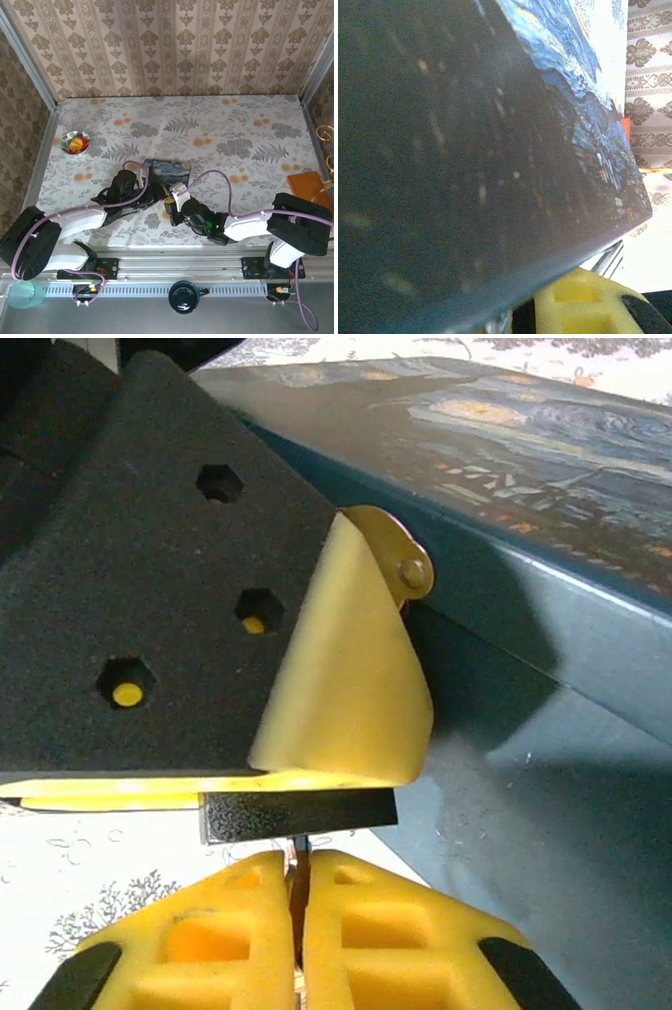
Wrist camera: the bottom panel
finger alignment to the thin key at (297, 846): Left: 0.0 centimeters, up: 0.9 centimeters.
the blue tin at (568, 506) axial distance ahead of gripper: 2.2 centimeters.
gap fingertips the small dark padlock at (303, 814): 1.7 centimeters.
the blue tin at (568, 506) left-right offset relative to the gripper: Right: 4.4 centimeters.
in-hand camera vertical offset from the gripper's centerline to the blue tin at (568, 506): Up: 5.9 centimeters.
